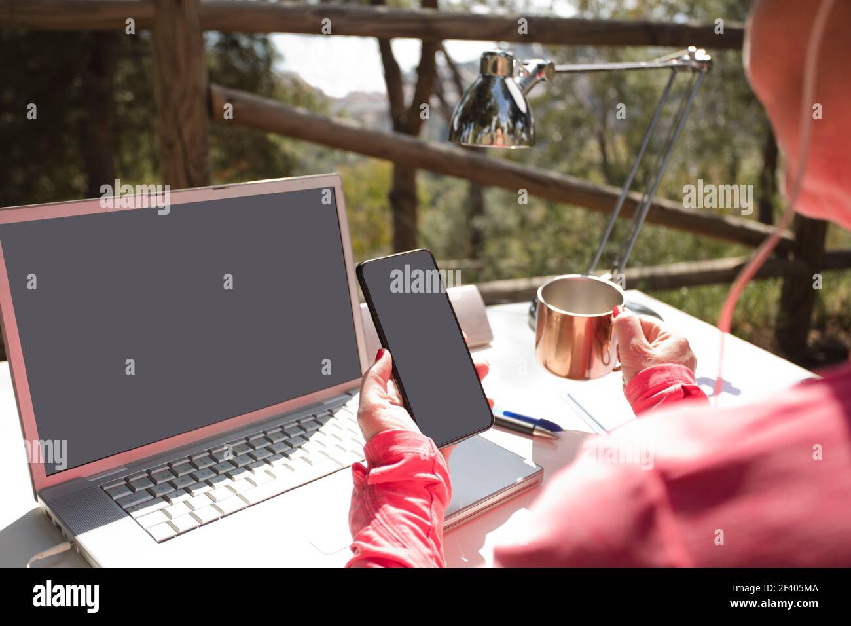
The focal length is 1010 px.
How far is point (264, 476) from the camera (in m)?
0.834
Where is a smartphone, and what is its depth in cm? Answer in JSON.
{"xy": [425, 345], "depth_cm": 86.3}
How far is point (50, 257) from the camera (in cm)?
80.1
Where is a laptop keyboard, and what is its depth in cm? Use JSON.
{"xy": [238, 473], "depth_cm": 83.7}
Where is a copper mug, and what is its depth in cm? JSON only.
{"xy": [577, 326], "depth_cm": 94.6}
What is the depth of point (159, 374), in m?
0.849
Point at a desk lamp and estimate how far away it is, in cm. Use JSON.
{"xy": [516, 121], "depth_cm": 106.6}
